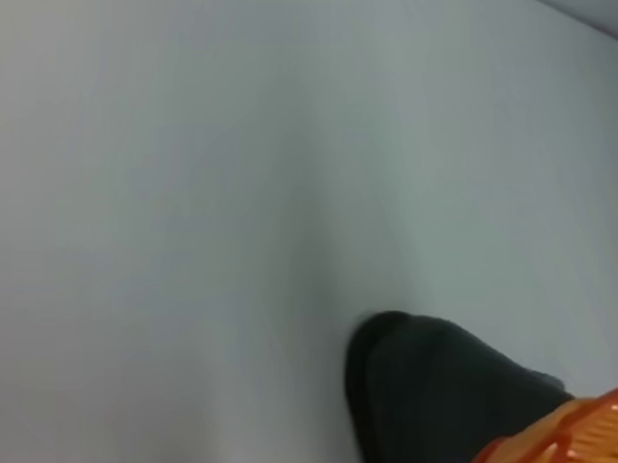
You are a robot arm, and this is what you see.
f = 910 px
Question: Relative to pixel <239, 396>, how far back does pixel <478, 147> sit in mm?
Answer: 182 mm

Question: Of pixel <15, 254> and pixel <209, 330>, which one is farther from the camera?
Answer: pixel <209, 330>

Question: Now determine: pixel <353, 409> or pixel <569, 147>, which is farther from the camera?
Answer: pixel <569, 147>

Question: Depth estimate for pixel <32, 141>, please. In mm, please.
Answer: 289 mm

